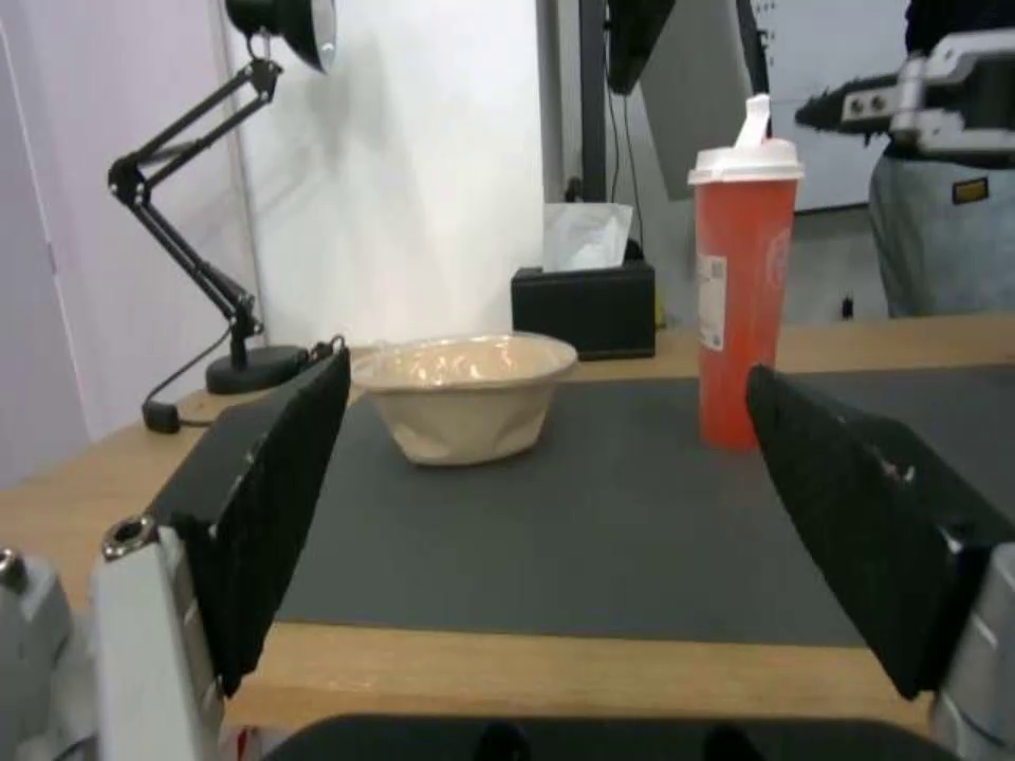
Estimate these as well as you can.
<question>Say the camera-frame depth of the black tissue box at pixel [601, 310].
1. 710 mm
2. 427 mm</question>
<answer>1. 710 mm</answer>
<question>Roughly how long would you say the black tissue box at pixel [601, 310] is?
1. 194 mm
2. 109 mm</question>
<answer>1. 194 mm</answer>
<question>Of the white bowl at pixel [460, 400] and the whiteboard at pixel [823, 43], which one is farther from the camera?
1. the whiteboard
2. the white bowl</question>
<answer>1. the whiteboard</answer>
